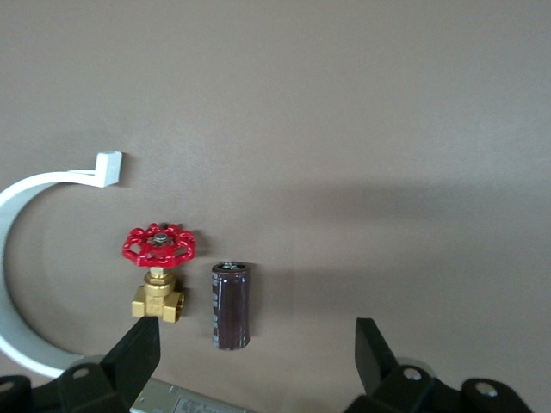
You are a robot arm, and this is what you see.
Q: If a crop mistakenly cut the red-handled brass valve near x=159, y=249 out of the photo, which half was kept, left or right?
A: Right.
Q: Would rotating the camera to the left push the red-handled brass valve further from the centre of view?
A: No.
